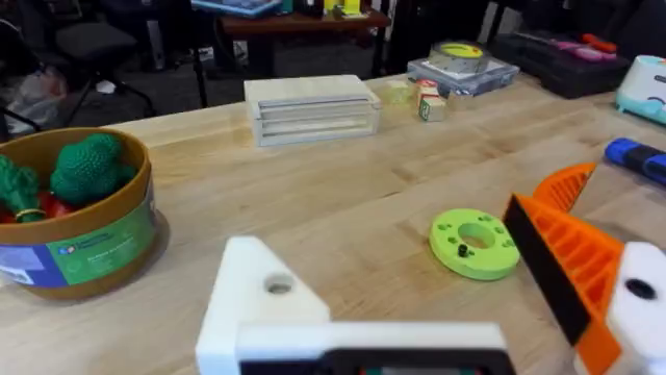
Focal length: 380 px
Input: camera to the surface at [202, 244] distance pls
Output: ~0.382 m
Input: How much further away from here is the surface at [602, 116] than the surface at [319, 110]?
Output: ~0.125 m
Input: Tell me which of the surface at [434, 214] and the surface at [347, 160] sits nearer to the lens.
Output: the surface at [434, 214]
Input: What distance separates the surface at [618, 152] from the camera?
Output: ~0.536 m
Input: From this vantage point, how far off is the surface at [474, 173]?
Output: ~0.511 m
